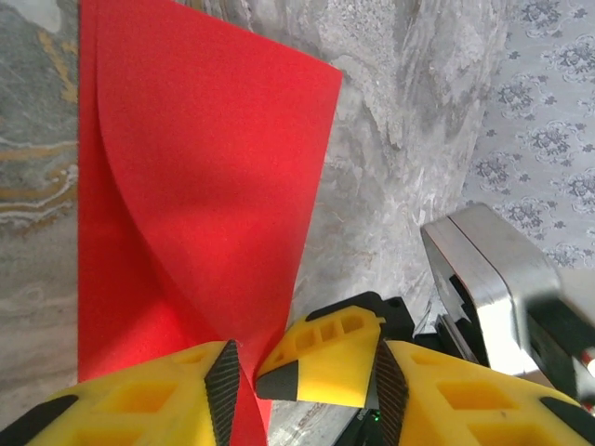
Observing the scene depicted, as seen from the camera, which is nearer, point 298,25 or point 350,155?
point 298,25

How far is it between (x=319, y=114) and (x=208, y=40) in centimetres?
6.1

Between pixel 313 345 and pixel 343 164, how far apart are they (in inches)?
3.41

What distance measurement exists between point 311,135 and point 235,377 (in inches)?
3.60

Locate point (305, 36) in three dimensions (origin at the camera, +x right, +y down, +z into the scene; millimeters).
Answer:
(1, -64, 125)

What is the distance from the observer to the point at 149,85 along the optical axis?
0.266 ft

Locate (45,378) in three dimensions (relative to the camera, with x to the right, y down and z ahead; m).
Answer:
(-0.058, 0.035, 0.081)

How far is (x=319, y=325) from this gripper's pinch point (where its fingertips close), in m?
0.084

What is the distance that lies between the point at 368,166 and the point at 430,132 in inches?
4.97

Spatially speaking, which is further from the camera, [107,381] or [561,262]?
[561,262]

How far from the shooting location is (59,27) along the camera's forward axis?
2.53 inches

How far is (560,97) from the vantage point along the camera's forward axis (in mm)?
510

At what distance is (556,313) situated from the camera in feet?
0.285

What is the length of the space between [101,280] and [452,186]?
0.461m

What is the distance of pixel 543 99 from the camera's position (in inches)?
20.52

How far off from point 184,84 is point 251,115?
0.086ft

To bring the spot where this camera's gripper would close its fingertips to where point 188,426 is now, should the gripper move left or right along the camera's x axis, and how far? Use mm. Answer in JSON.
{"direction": "left", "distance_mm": 21}

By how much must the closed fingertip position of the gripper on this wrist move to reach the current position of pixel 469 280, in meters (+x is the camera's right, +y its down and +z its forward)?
(0.044, -0.020, 0.005)

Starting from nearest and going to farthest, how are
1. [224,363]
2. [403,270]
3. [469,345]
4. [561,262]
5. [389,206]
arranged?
[224,363], [469,345], [389,206], [403,270], [561,262]

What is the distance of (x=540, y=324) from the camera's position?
3.43 inches

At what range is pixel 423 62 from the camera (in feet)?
0.778

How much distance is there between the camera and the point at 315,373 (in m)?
0.169

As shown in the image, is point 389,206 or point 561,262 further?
point 561,262

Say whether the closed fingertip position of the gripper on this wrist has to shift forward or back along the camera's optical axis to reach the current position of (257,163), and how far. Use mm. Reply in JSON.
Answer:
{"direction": "forward", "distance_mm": 27}

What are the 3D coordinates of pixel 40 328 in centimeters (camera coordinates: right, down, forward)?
(-5.6, 2.2, 7.7)

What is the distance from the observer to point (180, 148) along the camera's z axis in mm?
94

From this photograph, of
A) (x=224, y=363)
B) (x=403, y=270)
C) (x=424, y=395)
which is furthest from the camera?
(x=403, y=270)
